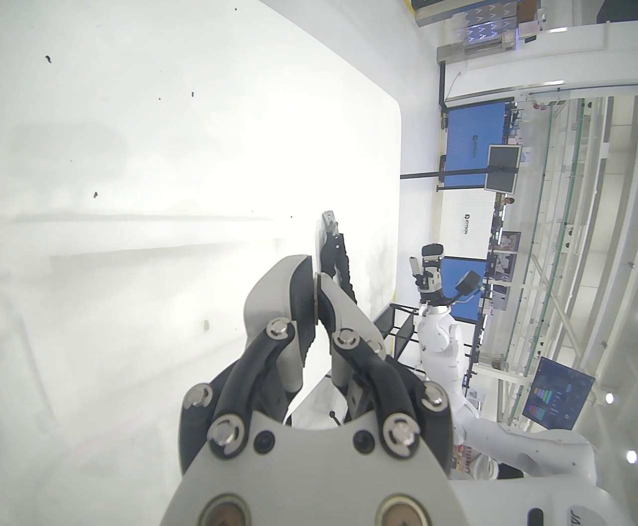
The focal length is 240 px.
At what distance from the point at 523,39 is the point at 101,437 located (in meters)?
5.027

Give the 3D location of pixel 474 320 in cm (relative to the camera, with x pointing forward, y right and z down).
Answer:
(402.3, 275.0, 79.5)

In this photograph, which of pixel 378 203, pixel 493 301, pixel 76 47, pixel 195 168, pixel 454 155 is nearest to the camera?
pixel 76 47

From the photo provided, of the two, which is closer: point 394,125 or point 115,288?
point 115,288

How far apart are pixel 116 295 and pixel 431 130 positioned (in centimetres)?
450.7

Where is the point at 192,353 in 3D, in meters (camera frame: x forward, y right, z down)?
(0.243, -0.128, 0.083)

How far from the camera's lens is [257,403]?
0.240 feet

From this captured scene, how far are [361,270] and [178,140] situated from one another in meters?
0.455

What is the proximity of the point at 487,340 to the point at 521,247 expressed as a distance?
216.5 centimetres

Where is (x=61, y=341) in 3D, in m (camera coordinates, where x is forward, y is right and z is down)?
(0.160, -0.185, 0.050)

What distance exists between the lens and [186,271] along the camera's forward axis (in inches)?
9.12

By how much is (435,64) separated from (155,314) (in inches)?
192.35

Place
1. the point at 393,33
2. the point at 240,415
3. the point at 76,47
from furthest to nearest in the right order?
the point at 393,33 → the point at 76,47 → the point at 240,415

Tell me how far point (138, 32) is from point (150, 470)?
0.406 m

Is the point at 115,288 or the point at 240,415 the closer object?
the point at 240,415

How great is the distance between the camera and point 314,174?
387 mm

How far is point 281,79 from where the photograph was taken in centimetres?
30.3

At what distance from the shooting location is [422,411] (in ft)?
0.224

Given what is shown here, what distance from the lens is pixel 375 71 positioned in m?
2.056

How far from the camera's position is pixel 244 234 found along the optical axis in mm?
288

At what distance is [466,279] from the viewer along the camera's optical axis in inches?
21.25

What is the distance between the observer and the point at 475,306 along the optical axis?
157.23 inches

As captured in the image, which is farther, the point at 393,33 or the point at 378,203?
the point at 393,33
